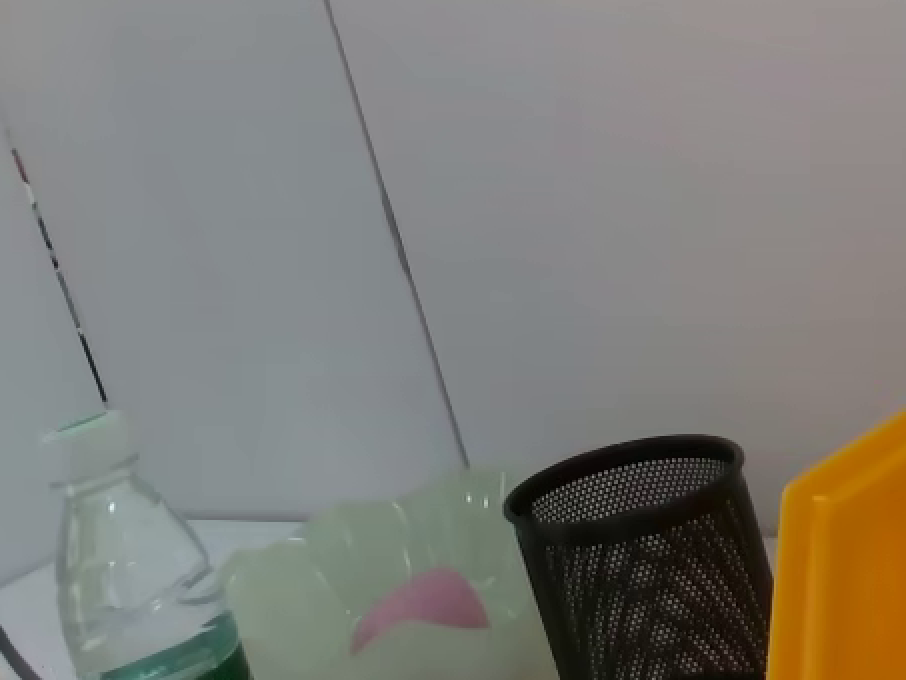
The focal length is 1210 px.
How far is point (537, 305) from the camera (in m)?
0.657
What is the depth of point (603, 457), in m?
0.458
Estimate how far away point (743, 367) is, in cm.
57.8
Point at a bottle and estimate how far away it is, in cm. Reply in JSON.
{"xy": [149, 629], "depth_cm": 42.3}
